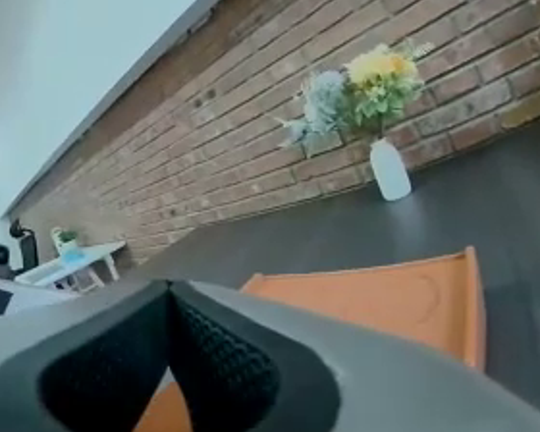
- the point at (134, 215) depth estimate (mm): 1395
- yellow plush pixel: Not in frame.
